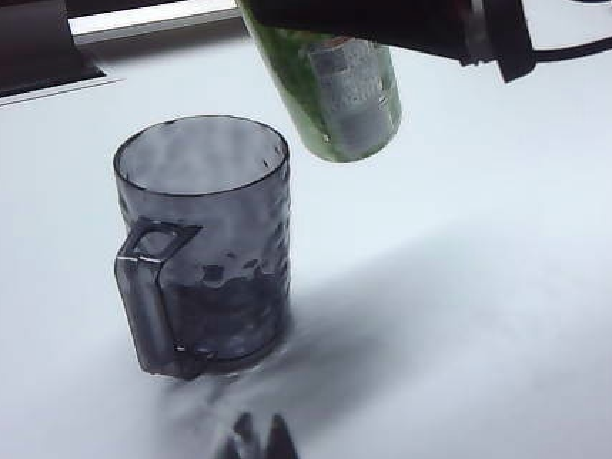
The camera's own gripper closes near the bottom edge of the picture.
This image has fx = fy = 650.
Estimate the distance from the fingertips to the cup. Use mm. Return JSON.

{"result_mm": 172}

